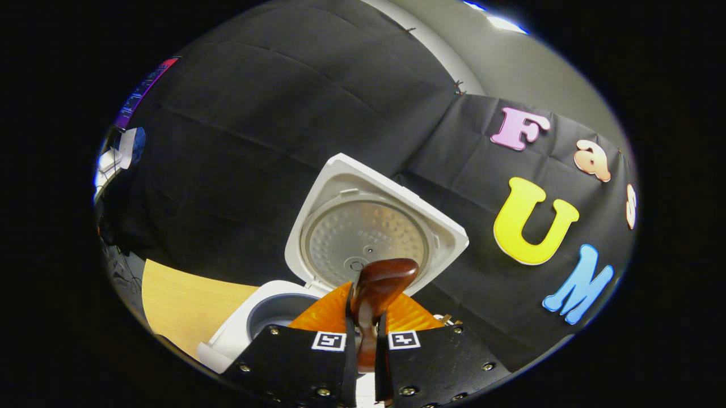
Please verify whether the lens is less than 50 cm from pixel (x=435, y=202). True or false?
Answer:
False
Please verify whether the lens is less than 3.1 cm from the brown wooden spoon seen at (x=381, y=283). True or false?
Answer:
False
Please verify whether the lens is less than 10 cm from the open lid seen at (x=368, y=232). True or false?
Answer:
False
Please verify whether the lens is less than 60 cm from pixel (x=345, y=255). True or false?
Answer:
True
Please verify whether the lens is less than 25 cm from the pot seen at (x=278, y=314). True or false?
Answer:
False
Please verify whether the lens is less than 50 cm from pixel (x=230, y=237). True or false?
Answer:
False
